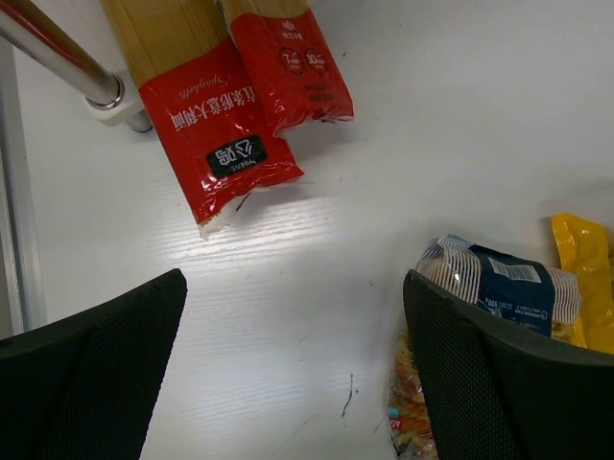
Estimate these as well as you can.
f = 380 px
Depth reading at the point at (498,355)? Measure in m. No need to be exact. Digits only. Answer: 0.07
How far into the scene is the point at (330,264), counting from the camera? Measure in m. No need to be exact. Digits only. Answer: 0.36
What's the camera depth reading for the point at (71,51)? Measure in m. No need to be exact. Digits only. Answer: 0.23
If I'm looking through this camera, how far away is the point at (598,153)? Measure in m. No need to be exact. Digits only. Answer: 0.36
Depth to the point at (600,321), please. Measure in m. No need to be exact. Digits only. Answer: 0.33
